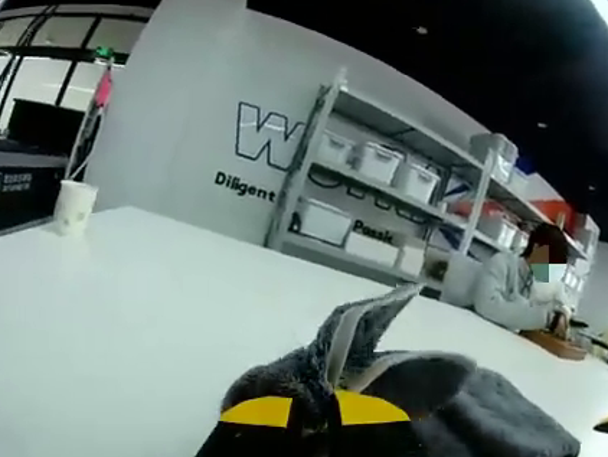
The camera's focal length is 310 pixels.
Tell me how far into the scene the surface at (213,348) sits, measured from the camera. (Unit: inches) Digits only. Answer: 10.8
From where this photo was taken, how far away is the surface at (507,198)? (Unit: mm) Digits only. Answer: 2699
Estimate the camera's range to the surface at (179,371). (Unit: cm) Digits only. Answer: 21.5
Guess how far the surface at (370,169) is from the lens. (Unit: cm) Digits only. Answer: 210.4
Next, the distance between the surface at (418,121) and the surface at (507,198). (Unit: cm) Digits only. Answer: 124.0
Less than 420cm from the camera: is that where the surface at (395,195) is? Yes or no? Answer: Yes.
